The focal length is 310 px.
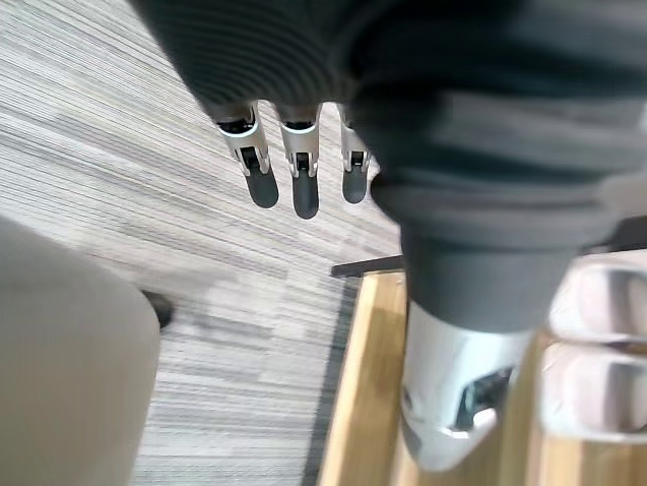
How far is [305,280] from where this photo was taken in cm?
67.0

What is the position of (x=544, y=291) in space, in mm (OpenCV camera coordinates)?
(50, 11, 68)

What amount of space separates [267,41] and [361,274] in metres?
0.561

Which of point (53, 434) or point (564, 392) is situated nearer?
point (53, 434)

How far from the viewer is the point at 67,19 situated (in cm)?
51.7

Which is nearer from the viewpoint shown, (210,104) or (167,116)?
(210,104)

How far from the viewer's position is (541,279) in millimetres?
65

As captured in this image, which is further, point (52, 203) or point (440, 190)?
point (52, 203)

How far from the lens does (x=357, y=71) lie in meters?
0.061

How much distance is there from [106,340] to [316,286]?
0.523m

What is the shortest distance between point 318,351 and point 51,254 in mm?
564

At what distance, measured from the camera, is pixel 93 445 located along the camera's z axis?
0.143 metres

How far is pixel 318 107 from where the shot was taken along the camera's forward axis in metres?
0.116

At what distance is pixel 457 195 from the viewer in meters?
0.061

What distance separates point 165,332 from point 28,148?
0.345 metres

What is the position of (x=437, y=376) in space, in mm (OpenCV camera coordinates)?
(33, 39, 87)

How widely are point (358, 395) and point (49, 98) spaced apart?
0.716 m

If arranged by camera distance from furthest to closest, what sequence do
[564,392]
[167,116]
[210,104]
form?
[167,116]
[564,392]
[210,104]

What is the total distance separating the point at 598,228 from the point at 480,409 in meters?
0.059

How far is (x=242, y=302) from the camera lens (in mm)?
599

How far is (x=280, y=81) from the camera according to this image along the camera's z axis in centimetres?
7.2

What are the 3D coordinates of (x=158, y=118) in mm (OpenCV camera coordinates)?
(-293, -222, 566)

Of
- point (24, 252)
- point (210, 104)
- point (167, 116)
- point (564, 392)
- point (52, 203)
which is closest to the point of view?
point (210, 104)
